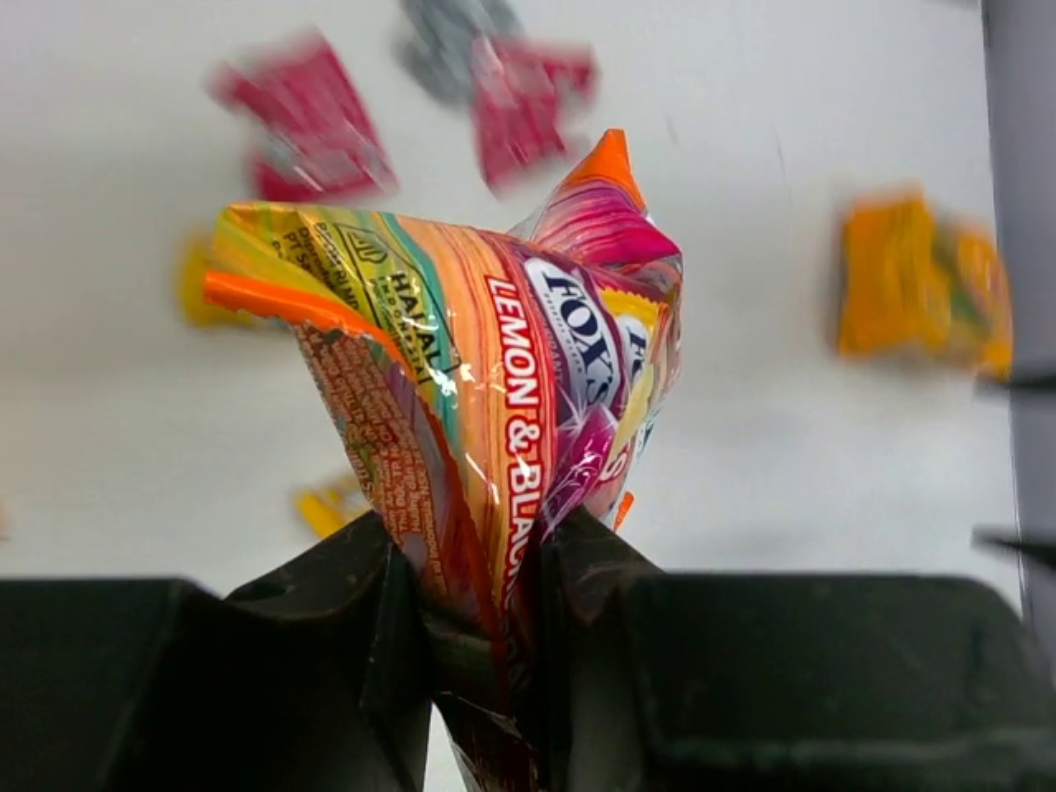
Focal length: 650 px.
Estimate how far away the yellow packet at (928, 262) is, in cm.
52.3
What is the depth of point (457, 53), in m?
0.439
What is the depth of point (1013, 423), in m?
0.648
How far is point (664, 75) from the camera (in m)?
0.506
